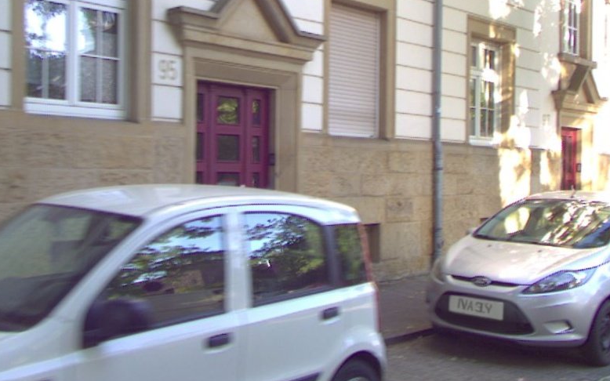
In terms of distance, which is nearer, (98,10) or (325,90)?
(98,10)

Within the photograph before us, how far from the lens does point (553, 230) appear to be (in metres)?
7.83

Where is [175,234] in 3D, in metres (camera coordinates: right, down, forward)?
(-0.62, 0.20, 3.69)

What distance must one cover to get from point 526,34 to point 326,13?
532cm

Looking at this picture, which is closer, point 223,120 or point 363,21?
point 223,120

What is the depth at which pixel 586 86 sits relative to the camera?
615 inches

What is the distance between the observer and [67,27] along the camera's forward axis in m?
7.39

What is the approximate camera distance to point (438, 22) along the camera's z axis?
11.6 metres

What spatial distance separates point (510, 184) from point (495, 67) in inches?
75.8

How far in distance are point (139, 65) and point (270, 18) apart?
1.93 metres

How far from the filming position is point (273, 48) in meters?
9.05

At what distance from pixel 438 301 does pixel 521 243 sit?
997mm

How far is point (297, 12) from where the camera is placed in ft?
31.3

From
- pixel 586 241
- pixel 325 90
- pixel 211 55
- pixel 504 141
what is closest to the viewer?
pixel 586 241

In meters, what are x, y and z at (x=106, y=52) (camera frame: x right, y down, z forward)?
(-2.04, -1.36, 7.80)

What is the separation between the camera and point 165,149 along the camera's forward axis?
795 cm

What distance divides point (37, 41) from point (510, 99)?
866cm

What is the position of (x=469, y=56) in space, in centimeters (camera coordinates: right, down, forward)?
(253, -201, 1254)

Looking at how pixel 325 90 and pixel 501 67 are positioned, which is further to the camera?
pixel 501 67

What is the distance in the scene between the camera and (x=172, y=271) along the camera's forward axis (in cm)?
439

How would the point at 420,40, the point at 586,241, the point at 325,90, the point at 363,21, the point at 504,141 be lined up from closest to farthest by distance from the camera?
the point at 586,241 → the point at 325,90 → the point at 363,21 → the point at 420,40 → the point at 504,141

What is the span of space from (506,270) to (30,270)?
4.73m

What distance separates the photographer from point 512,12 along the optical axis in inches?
533
